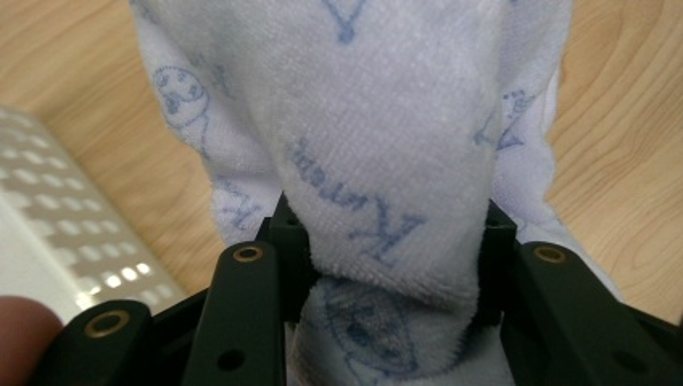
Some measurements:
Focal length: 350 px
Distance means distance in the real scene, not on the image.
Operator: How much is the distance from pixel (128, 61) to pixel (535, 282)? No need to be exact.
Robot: 24 cm
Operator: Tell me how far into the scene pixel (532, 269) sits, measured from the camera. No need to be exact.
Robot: 7 cm
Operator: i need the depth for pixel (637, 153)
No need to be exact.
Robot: 22 cm
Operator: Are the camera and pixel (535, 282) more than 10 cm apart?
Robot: no
